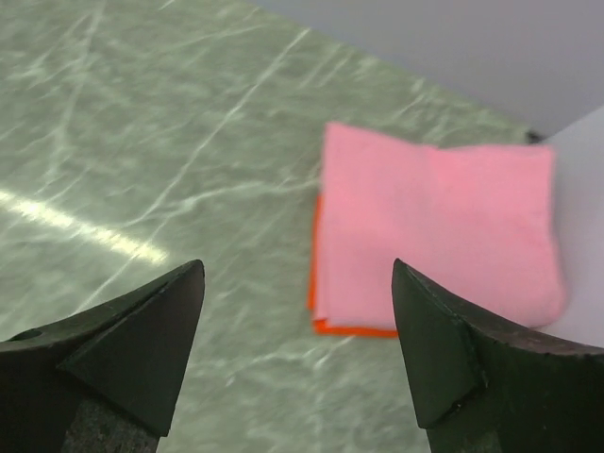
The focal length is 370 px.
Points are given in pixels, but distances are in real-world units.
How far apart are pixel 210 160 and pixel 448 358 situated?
0.368 meters

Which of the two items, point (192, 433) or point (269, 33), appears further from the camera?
point (269, 33)

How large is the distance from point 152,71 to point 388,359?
1.368 ft

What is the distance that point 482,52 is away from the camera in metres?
0.423

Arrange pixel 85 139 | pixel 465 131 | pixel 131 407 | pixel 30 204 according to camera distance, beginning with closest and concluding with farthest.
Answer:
pixel 131 407 < pixel 30 204 < pixel 85 139 < pixel 465 131

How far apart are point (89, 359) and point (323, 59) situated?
0.466 m

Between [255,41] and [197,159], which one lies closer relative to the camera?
[197,159]

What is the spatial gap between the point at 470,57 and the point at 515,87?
73 mm

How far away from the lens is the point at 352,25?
1.482ft

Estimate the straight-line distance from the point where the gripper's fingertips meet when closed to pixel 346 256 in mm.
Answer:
234

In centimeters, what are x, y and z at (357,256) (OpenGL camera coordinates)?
(4.9, -3.2, -38.1)

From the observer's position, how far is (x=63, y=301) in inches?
13.82

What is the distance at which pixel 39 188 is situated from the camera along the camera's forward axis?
37.0cm

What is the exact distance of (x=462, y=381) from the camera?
0.264 ft

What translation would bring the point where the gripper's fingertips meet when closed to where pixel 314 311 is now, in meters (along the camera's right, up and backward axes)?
(0.010, -0.069, -0.224)

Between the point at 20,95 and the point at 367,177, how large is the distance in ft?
1.242

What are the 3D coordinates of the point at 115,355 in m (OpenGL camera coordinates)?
(-0.044, -0.030, -0.084)

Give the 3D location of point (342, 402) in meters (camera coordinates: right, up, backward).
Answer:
(0.033, -0.183, -0.380)

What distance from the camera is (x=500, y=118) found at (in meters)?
0.504

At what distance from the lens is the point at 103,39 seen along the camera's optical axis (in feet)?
1.378

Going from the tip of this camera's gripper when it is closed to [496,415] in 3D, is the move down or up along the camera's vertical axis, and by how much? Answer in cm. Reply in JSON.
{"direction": "down", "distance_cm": 1.7}

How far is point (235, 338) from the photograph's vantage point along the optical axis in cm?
37.4

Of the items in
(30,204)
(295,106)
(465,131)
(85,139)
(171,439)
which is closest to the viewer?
(171,439)

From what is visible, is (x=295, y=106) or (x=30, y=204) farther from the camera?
(x=295, y=106)

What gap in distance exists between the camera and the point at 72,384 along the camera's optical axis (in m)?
0.069

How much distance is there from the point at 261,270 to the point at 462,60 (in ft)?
1.129

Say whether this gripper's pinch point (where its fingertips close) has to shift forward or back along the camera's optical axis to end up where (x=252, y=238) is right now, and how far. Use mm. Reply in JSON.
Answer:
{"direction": "forward", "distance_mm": 252}
